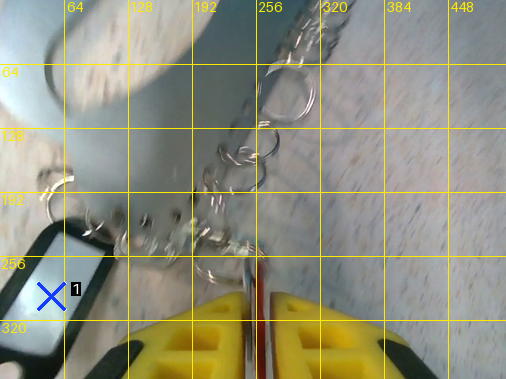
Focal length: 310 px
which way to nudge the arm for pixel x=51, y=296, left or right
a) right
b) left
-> b)
